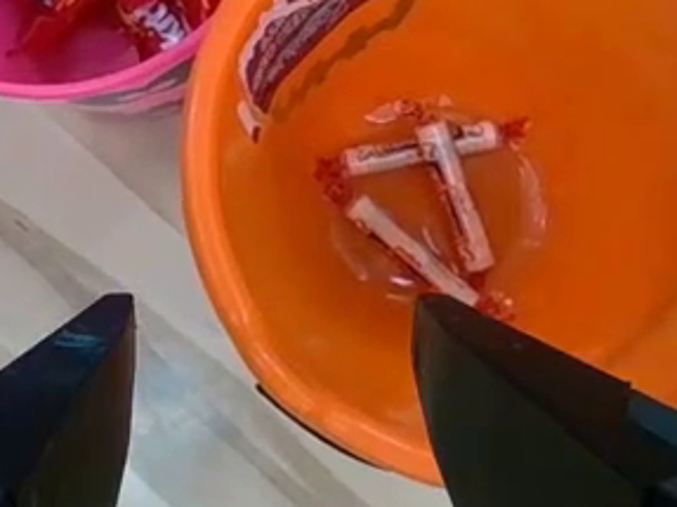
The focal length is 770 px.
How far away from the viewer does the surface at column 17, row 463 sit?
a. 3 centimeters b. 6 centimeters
b.
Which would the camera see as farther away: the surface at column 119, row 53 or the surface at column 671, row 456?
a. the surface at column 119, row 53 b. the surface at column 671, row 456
a.
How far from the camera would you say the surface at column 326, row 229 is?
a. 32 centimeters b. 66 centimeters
a.
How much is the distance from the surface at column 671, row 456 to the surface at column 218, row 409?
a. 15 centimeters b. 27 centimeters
b.
